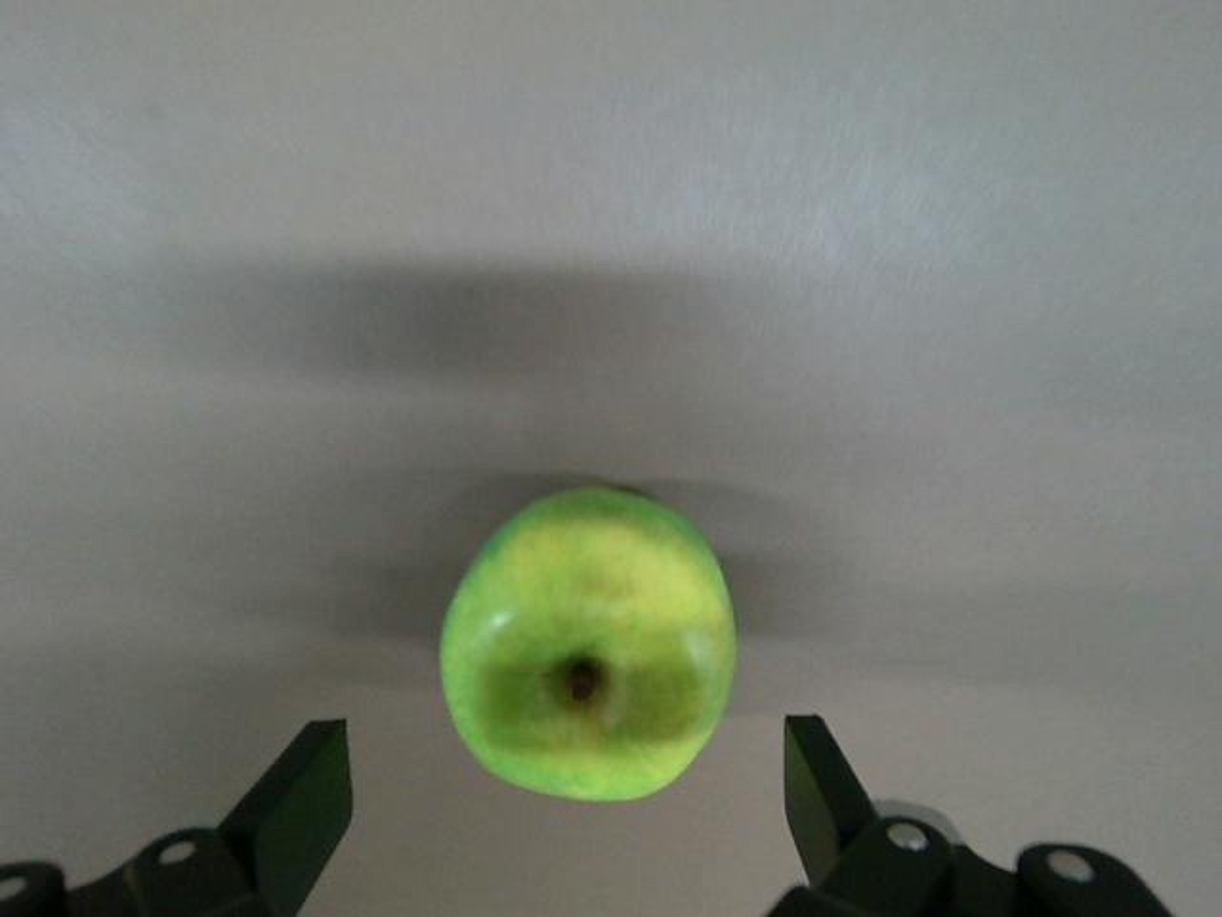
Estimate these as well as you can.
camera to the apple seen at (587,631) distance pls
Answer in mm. 178mm
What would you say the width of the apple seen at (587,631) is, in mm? 77mm
